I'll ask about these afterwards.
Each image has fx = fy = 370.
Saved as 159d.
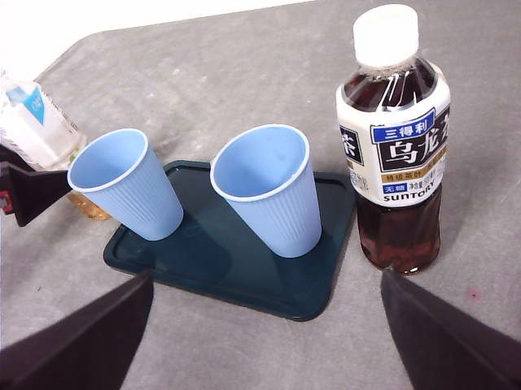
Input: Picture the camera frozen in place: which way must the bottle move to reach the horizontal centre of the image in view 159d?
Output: left
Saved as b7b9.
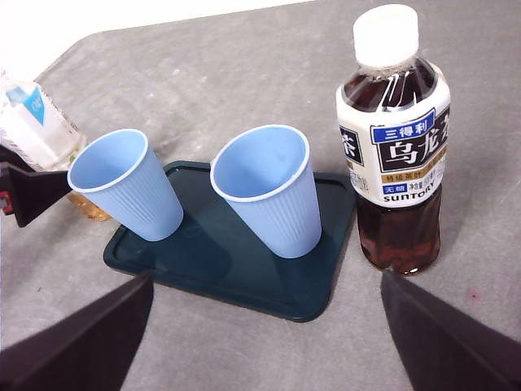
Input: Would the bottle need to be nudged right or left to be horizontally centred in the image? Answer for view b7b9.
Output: left
